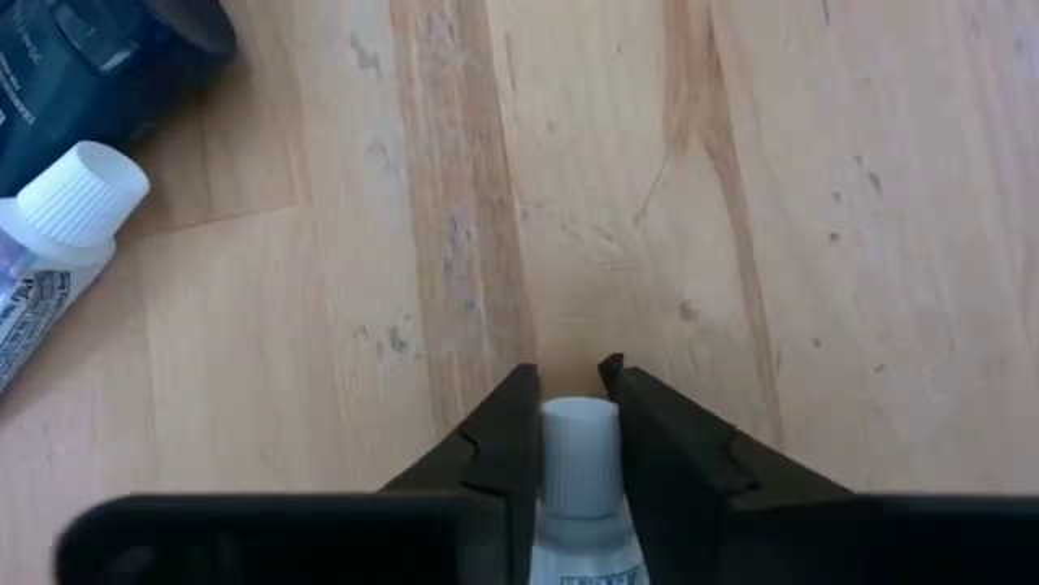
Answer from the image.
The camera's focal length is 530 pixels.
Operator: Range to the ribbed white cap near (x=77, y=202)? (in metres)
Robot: 0.101 metres
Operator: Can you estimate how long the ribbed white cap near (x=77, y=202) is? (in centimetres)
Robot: 2.1 centimetres
